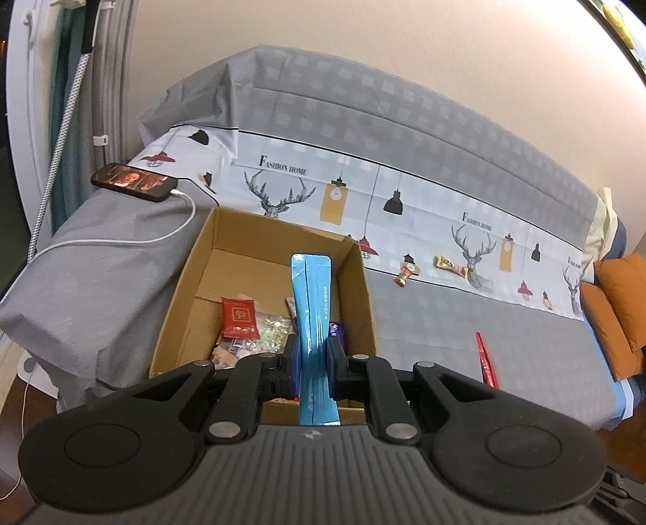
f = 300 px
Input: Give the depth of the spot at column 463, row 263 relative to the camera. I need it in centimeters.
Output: 83
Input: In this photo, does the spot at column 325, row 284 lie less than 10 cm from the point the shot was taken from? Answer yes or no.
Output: no
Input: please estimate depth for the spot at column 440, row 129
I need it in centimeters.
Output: 73
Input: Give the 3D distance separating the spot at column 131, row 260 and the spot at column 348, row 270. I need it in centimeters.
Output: 38
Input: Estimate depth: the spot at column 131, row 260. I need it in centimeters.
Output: 35
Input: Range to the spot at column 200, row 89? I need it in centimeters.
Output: 65
